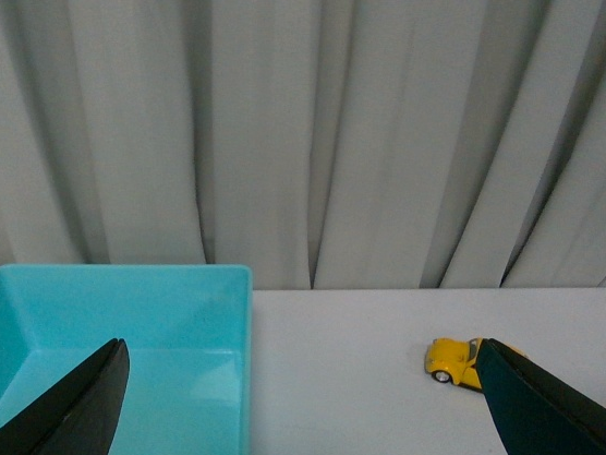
jaw tip to the rectangular turquoise plastic bin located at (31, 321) distance: 41 cm
